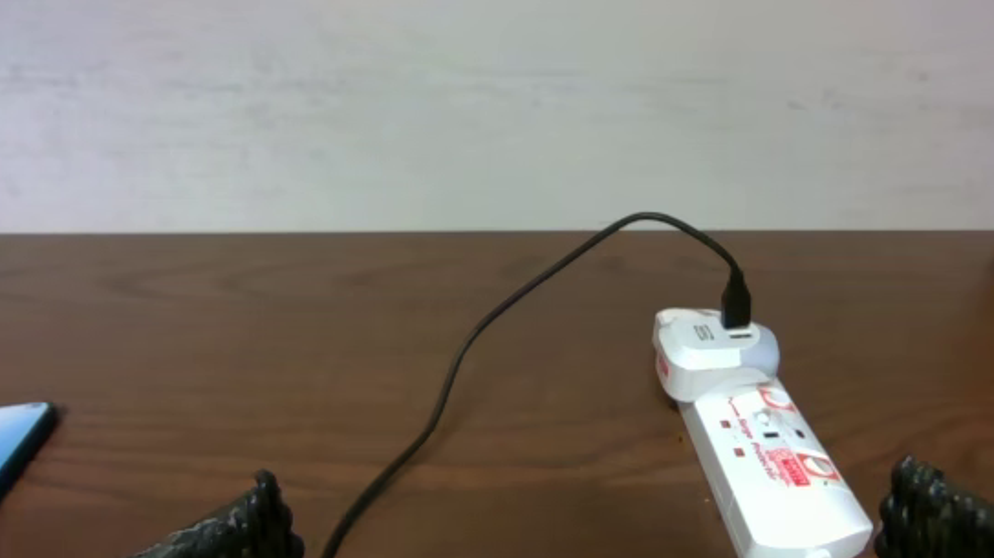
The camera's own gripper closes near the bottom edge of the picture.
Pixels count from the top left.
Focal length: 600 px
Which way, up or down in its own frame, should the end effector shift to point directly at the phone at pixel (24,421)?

down

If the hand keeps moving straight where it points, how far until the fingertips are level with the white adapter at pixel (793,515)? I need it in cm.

14.8

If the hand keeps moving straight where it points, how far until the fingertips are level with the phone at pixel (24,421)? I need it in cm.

20.9

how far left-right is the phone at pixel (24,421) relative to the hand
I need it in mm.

318 to the left

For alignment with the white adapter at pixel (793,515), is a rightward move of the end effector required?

Yes.

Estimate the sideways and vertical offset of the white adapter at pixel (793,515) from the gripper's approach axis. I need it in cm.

10.4 to the right, 13.2 down

